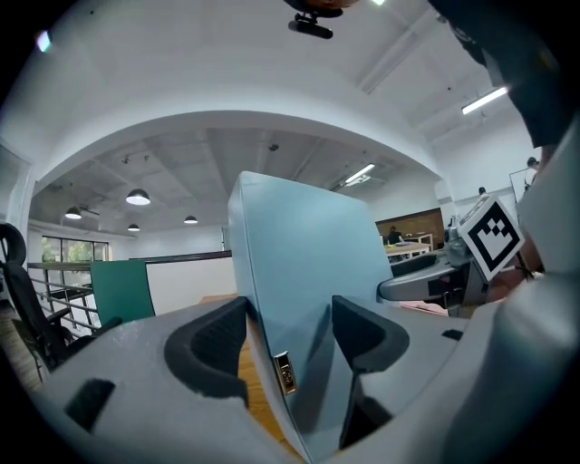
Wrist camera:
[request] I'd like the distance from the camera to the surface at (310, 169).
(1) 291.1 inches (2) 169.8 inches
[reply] 2
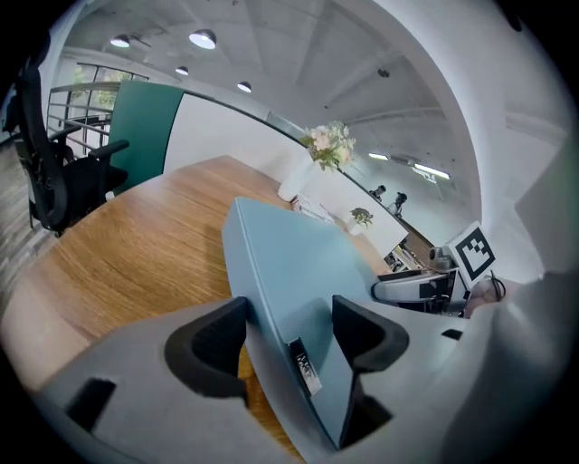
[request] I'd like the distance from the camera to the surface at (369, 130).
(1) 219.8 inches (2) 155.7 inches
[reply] 2
